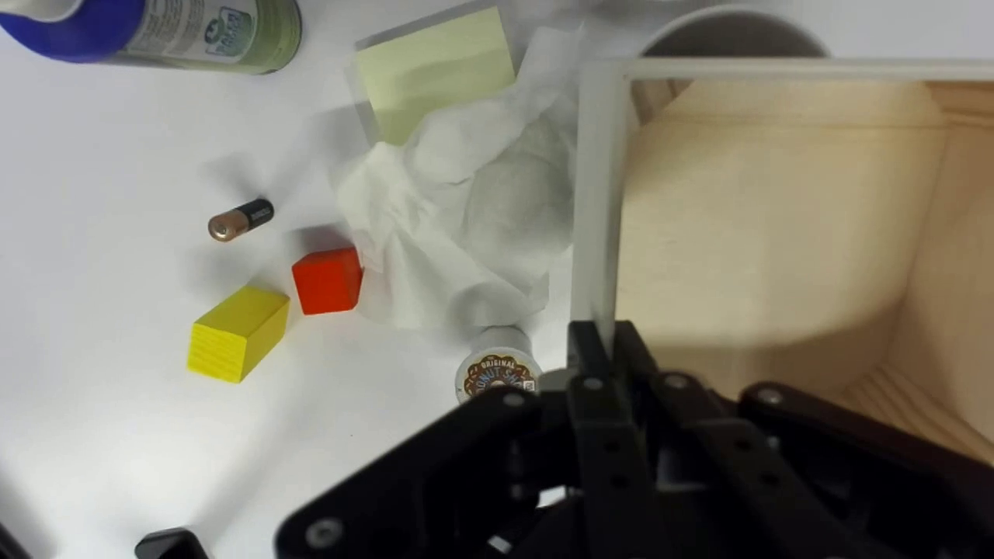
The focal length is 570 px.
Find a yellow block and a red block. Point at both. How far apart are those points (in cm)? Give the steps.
Yellow block: pixel (239, 331), depth ≈ 28.7 cm
Red block: pixel (326, 270), depth ≈ 30.3 cm
Difference across the image ≈ 5.0 cm
Depth difference = 30.3 − 28.7 = 1.6 cm
Distance = √(difference across the image² + depth difference²) = √(5.0² + 1.6²) = 5.2 cm
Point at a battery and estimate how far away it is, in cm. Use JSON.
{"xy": [236, 222], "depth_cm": 28.0}
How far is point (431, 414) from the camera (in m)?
0.365
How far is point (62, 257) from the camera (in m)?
0.335
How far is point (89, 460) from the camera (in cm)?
38.6
